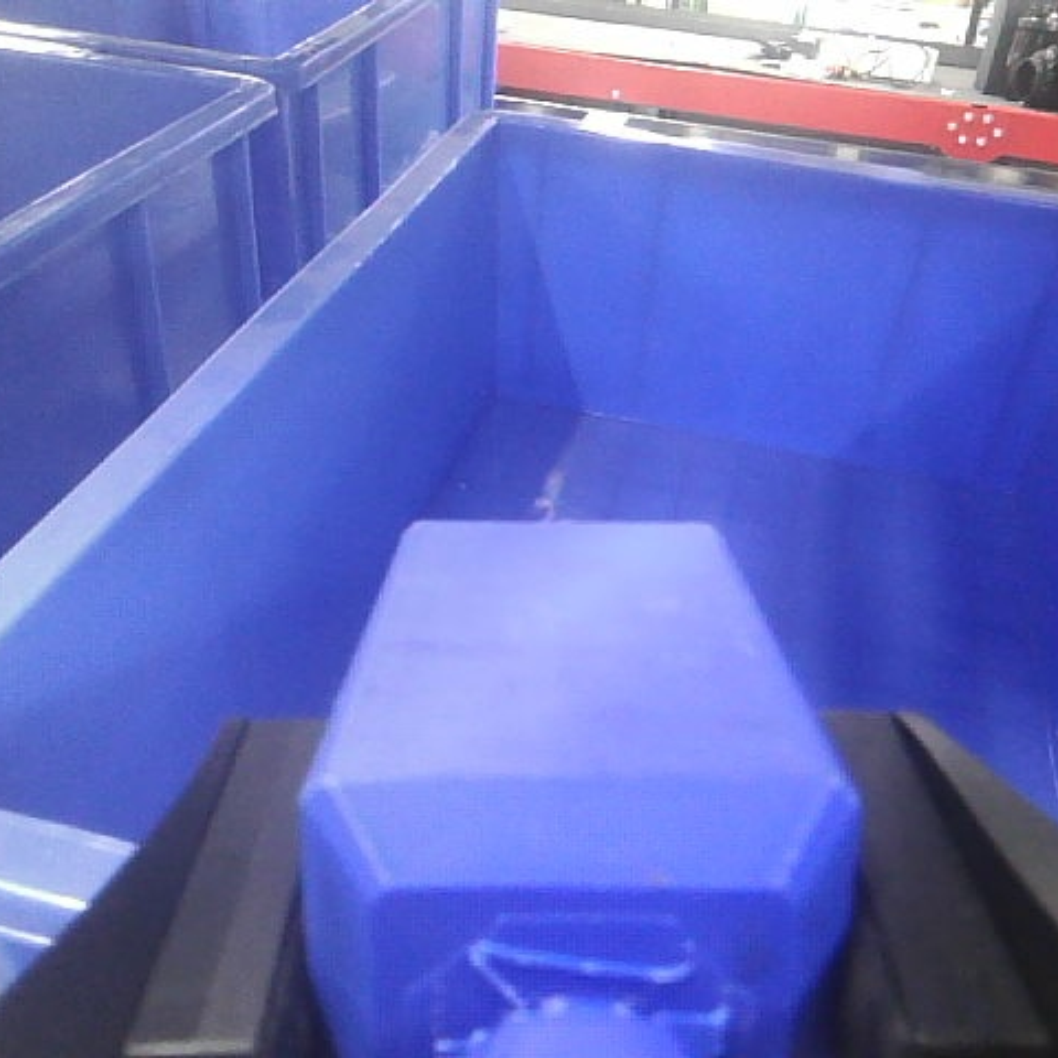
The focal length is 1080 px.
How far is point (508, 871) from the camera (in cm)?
6.8
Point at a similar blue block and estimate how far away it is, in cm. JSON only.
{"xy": [560, 686], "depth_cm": 8.7}
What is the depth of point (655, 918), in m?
0.07
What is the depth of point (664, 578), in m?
0.11
